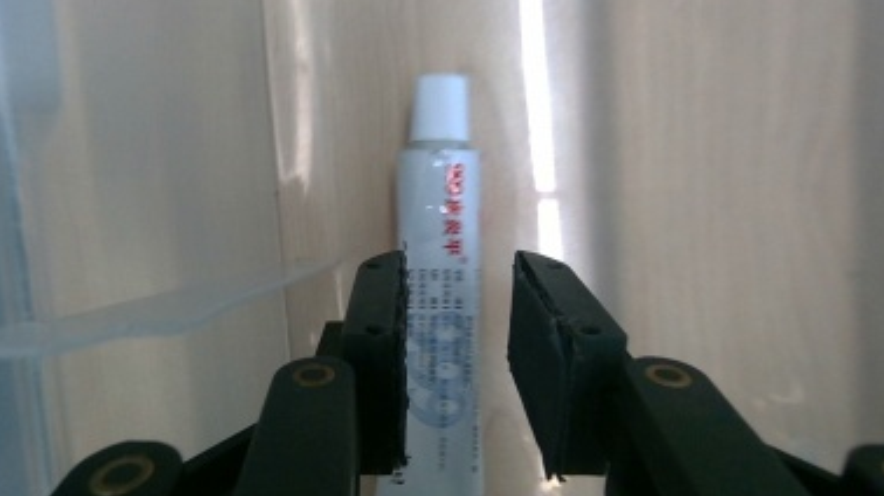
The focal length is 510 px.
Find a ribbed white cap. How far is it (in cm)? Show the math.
Location: (443, 87)
Opposite edges: (439, 138), (442, 72)
Span in the image = √((442 − 439)² + (138 − 72)²) = 66 px
Real span ≈ 1.3 cm
Distance = focal length × real span ÷ span in the image = 510 × 1.3 ÷ 66 = 10.0 cm
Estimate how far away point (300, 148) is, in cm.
14.0
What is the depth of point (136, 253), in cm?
14.4
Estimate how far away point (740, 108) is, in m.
0.136
